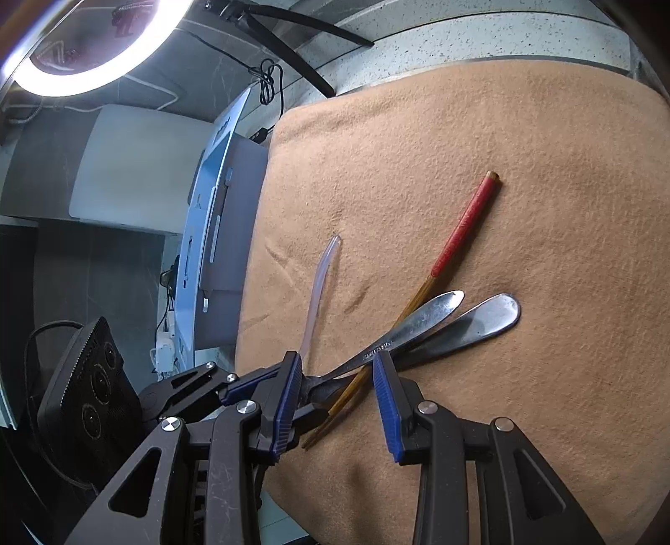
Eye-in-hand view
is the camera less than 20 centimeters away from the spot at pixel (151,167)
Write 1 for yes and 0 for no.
0

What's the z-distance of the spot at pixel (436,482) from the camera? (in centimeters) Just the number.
4.8

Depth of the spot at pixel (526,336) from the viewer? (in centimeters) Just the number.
9.1

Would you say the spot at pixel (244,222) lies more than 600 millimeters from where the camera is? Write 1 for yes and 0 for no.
0

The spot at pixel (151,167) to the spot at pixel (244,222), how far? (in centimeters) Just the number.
40.3

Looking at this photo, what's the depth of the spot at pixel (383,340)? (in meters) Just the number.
0.131

